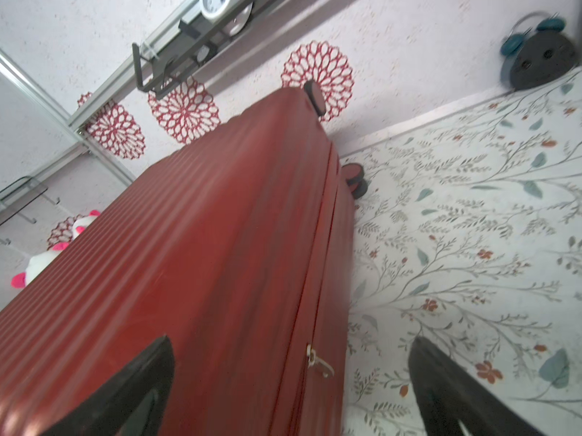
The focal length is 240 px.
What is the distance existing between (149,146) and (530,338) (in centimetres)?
92.7

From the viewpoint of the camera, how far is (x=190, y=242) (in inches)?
6.75

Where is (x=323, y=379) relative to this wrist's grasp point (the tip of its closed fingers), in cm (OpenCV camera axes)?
(2.8, 8.7, 12.6)

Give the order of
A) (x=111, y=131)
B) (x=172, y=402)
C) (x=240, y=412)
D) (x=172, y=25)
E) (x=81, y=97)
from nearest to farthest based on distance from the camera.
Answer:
1. (x=172, y=402)
2. (x=240, y=412)
3. (x=172, y=25)
4. (x=81, y=97)
5. (x=111, y=131)

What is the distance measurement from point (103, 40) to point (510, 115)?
0.885m

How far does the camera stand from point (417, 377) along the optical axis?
0.092 metres

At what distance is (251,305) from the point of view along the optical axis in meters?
0.170

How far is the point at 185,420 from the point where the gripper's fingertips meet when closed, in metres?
0.069

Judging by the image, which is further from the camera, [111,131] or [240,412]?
[111,131]

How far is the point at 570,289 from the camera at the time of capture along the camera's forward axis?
0.788 feet

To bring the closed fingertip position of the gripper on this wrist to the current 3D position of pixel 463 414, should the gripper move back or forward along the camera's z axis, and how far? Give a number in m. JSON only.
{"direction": "back", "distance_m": 0.027}

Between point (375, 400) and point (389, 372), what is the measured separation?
0.099ft

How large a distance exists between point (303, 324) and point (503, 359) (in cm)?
19.8

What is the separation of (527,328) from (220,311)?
0.958 ft

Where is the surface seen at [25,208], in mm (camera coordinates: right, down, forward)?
(-696, -23, 641)

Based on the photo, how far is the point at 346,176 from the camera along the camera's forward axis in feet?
1.560

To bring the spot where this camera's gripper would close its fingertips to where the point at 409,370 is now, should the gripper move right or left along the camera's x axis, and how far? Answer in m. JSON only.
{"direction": "right", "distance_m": 0.046}

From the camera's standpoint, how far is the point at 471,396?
6.7cm

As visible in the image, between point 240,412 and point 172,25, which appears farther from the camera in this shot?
point 172,25

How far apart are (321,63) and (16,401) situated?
24.40 inches

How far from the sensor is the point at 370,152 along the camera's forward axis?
0.571 m

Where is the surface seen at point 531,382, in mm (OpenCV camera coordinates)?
(211, 135, 216)

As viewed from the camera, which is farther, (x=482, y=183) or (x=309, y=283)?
(x=482, y=183)

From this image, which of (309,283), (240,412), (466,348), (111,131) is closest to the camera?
(240,412)

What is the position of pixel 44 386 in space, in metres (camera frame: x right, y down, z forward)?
(-0.136, 0.087, 0.137)

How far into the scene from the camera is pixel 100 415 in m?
0.062

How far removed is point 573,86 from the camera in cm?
39.1
